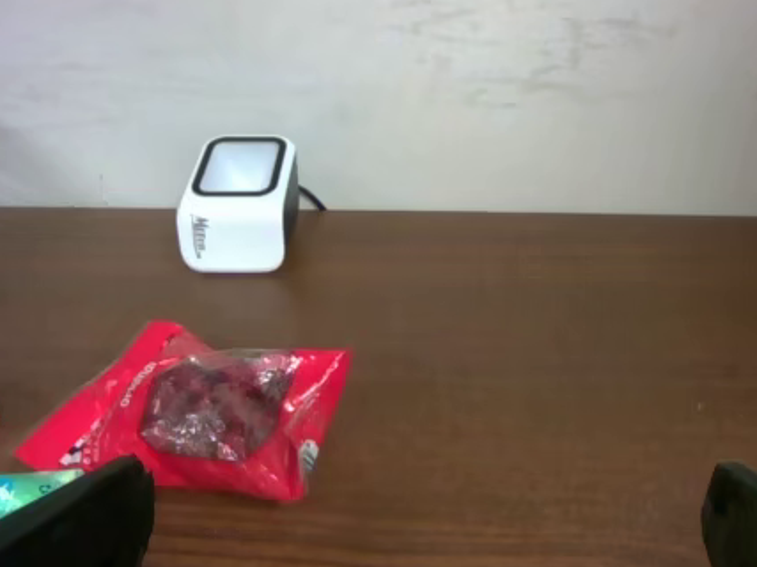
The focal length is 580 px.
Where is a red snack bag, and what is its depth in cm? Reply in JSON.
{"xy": [220, 413], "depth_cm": 29.0}
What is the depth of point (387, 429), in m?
0.34
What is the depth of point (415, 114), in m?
0.57
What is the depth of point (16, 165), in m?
0.61
